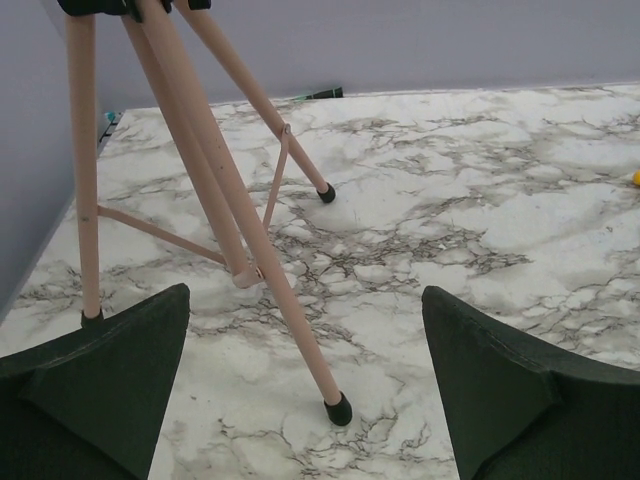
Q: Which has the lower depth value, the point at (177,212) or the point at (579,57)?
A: the point at (177,212)
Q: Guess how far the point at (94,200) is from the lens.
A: 27.5 cm
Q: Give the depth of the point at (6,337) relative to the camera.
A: 38.8 cm
